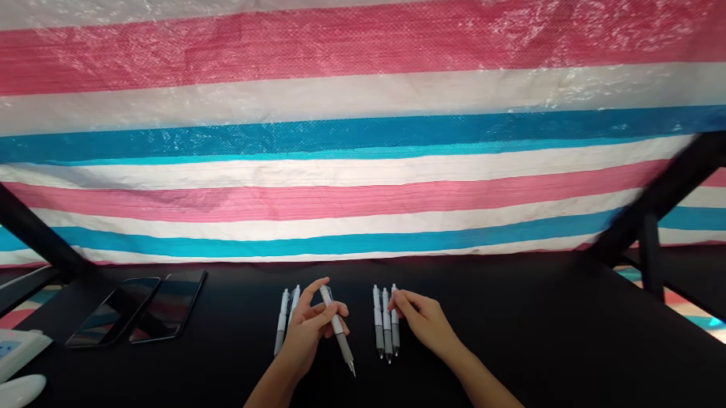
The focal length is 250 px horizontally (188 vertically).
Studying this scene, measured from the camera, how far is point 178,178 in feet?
1.175

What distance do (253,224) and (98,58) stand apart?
31.3cm

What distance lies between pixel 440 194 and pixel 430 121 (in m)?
0.155

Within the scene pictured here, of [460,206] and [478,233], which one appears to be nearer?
[460,206]

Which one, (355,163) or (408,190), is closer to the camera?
(355,163)

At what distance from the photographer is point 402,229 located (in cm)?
43.5

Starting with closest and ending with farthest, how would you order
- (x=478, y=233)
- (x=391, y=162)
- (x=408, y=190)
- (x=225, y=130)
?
(x=225, y=130) → (x=391, y=162) → (x=408, y=190) → (x=478, y=233)

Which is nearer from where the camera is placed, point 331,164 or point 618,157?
point 331,164

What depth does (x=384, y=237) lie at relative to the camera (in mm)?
451

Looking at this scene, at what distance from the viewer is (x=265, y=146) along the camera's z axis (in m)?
0.299

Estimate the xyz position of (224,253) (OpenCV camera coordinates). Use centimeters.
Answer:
(-25.9, 12.2, 44.6)

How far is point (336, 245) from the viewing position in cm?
45.5

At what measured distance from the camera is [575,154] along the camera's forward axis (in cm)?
39.2

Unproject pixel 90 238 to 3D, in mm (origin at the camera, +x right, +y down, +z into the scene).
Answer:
(-546, 91, 450)

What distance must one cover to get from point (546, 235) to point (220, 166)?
0.637 meters

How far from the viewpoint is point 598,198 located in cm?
49.6

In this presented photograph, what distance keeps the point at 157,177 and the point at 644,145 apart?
742 mm

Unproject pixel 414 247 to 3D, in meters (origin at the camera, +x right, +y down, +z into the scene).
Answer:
(0.095, 0.108, 0.488)

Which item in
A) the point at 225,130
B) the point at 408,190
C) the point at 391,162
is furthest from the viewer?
the point at 408,190

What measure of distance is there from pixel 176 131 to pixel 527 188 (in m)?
0.517

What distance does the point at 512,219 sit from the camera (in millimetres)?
476

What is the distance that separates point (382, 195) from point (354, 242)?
137 mm

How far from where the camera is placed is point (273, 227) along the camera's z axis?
0.400 meters
